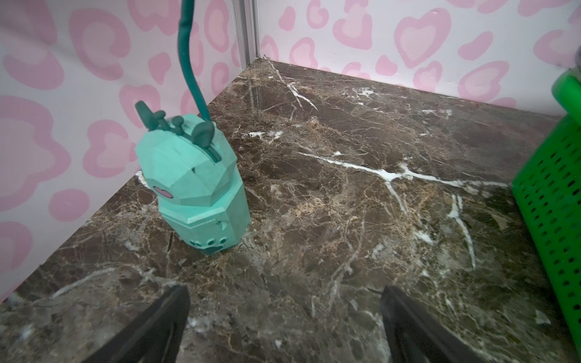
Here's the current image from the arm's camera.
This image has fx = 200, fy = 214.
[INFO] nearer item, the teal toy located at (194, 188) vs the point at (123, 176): The teal toy located at (194, 188)
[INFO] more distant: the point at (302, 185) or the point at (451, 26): The point at (451, 26)
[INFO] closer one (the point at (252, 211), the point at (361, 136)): The point at (252, 211)
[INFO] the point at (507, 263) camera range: 17cm
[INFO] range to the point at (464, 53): 31cm
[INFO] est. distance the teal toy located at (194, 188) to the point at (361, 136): 22cm
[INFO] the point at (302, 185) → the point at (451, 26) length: 32cm
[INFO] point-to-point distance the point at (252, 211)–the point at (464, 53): 38cm
